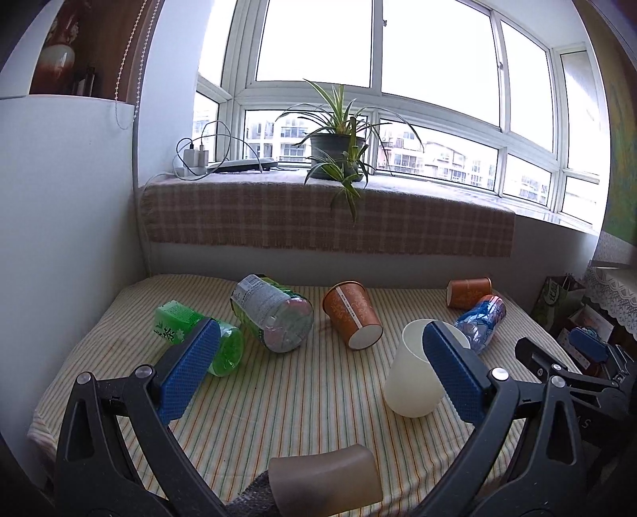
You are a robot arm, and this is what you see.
How far from the camera would you say the striped cloth at <315, 399> is?
Looks like 0.237 meters.
How far from the camera would you say the green bottle at <175, 320> is?
Looks like 0.253 meters.
How far from the camera would you say the large orange paper cup at <350, 311> is?
Looks like 0.317 meters.
How far from the camera would you say the plain white cup at <412, 390> is?
Looks like 0.195 meters.
